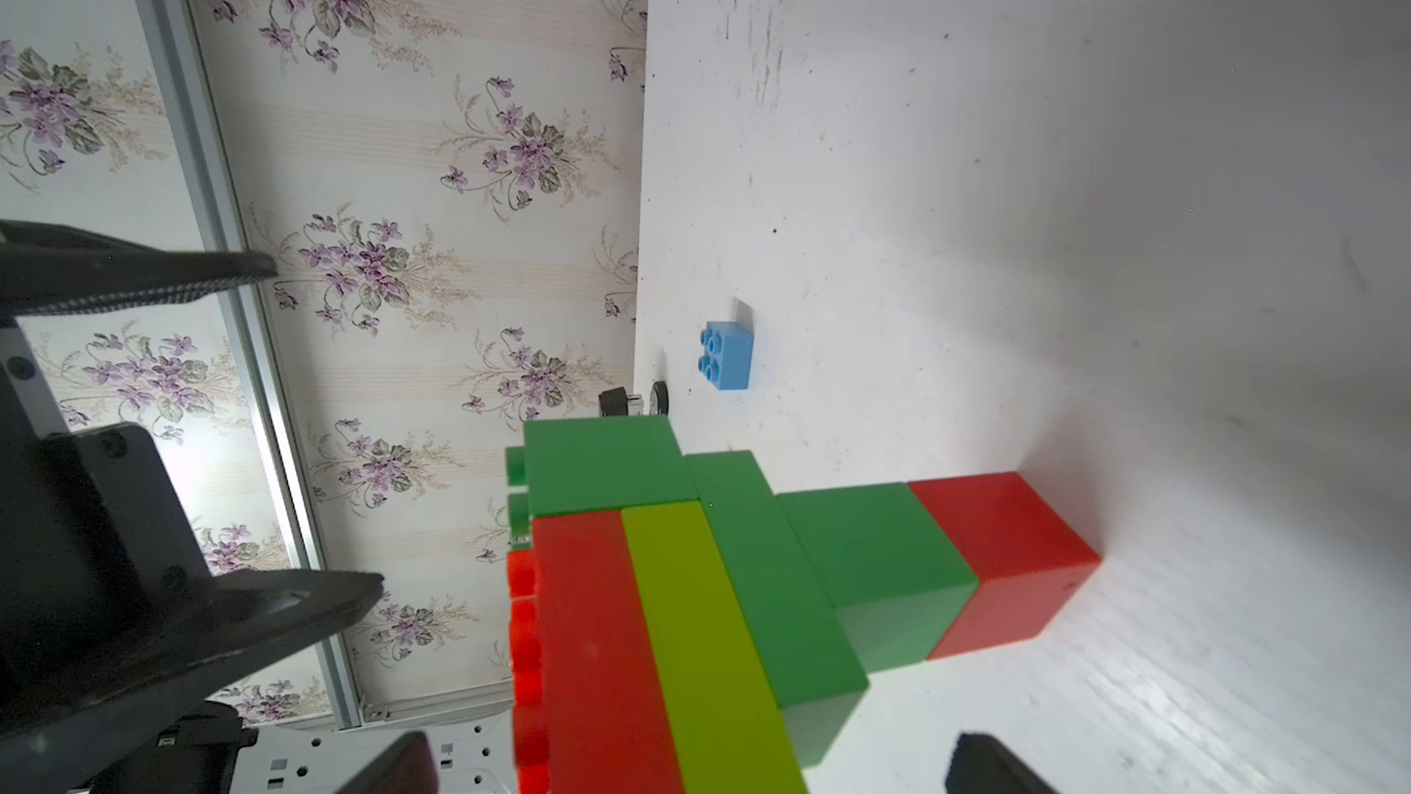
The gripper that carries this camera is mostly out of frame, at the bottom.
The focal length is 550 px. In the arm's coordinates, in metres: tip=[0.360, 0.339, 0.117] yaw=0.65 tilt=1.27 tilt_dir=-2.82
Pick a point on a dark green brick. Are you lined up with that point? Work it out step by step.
Dark green brick: pixel (898, 582)
Going straight down, the gripper lands at: (819, 737)
Error right in the image ≈ -0.011 m (as if seen from straight overhead; perspective puts the point's pixel right of the landing spot)
Error up in the image ≈ 0.021 m
Image right, in the arm's axes = (cos(yaw), sin(yaw)) = (cos(0.65), sin(0.65)) = (0.796, 0.605)
Image up, in the arm's axes = (-sin(yaw), cos(yaw)) = (-0.605, 0.796)
Move = error right * image right + error up * image up = -0.011 * (0.796, 0.605) + 0.021 * (-0.605, 0.796) = (-0.021, 0.010) m
Goal = tip + move = (0.360, 0.339) + (-0.021, 0.010) = (0.339, 0.349) m
Length of the move = sqrt((-0.021)^2 + 0.010^2) = 0.023 m
Lined up (within 0.02 m)? 0.023 >= 0.02, so no
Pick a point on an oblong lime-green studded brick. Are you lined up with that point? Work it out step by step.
Oblong lime-green studded brick: pixel (741, 774)
Going straight down, the gripper lands at: (819, 737)
Error right in the image ≈ 0.011 m (as if seen from straight overhead; perspective puts the point's pixel left of the landing spot)
Error up in the image ≈ 0.005 m (as if seen from straight overhead; perspective puts the point's pixel below the landing spot)
Image right, in the arm's axes = (cos(yaw), sin(yaw)) = (cos(0.65), sin(0.65)) = (0.796, 0.605)
Image up, in the arm's axes = (-sin(yaw), cos(yaw)) = (-0.605, 0.796)
Move = error right * image right + error up * image up = 0.011 * (0.796, 0.605) + 0.005 * (-0.605, 0.796) = (0.006, 0.011) m
Goal = tip + move = (0.360, 0.339) + (0.006, 0.011) = (0.366, 0.350) m
Length of the move = sqrt(0.006^2 + 0.011^2) = 0.013 m
Lined up (within 0.02 m)? 0.013 < 0.02, so yes
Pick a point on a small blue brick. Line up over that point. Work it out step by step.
Small blue brick: pixel (724, 339)
Going straight down, the gripper lands at: (819, 737)
Error right in the image ≈ -0.217 m
Error up in the image ≈ 0.080 m
Image right, in the arm's axes = (cos(yaw), sin(yaw)) = (cos(0.65), sin(0.65)) = (0.796, 0.605)
Image up, in the arm's axes = (-sin(yaw), cos(yaw)) = (-0.605, 0.796)
Move = error right * image right + error up * image up = -0.217 * (0.796, 0.605) + 0.080 * (-0.605, 0.796) = (-0.221, -0.068) m
Goal = tip + move = (0.360, 0.339) + (-0.221, -0.068) = (0.139, 0.271) m
Length of the move = sqrt((-0.221)^2 + (-0.068)^2) = 0.231 m
Lined up already (within 0.02 m)? 0.231 >= 0.02, so no
